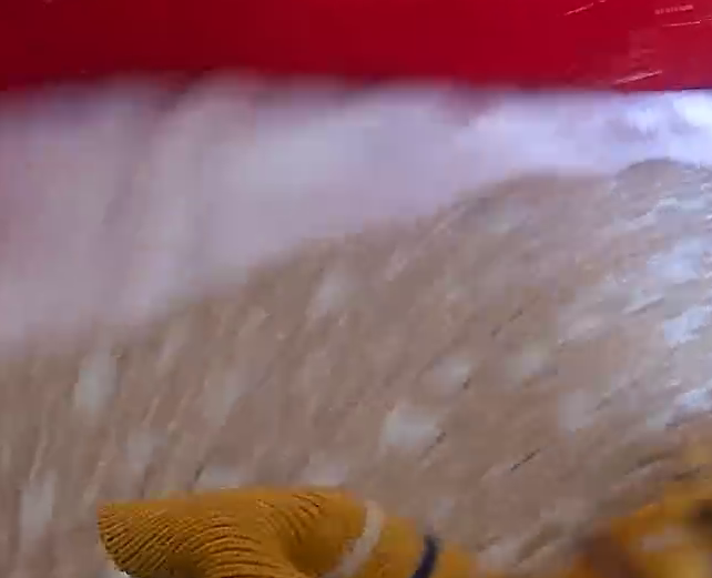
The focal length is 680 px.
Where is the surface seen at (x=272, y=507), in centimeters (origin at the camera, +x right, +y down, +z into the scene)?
(-1.4, 3.8, 11.4)

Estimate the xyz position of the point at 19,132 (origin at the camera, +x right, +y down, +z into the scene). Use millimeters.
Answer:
(-140, -73, 263)

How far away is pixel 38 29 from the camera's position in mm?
261

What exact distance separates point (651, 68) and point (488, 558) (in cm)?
40.5

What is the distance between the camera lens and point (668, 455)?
8.68 inches

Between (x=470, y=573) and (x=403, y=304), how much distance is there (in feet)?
0.340

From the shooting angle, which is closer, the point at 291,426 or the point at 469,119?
the point at 291,426

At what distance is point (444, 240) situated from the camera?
0.266 m

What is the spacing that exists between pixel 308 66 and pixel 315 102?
2.7cm

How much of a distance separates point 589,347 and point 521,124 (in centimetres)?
16.6

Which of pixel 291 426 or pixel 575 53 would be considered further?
pixel 575 53

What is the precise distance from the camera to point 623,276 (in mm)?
286

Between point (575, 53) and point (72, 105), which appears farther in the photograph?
point (575, 53)

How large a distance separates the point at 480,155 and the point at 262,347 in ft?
0.558

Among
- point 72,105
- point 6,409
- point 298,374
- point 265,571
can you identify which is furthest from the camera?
point 72,105

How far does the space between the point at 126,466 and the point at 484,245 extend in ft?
0.542

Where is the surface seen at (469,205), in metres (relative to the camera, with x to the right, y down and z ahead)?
(0.048, -0.036, 0.287)

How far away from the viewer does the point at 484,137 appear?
1.125ft

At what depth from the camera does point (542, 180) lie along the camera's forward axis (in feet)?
1.054

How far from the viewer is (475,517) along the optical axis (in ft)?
0.600

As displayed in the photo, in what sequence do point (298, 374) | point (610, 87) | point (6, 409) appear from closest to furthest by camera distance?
point (6, 409)
point (298, 374)
point (610, 87)

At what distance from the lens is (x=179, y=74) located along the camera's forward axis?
31.2cm

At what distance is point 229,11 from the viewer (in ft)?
0.954
